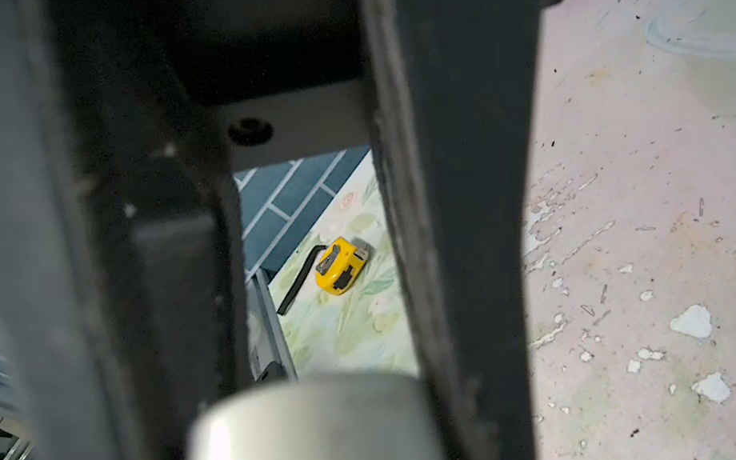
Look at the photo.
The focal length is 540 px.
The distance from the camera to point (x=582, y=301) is 13.3 inches.
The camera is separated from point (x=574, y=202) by 15.2 inches.
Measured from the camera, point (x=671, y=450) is 9.9 inches away.
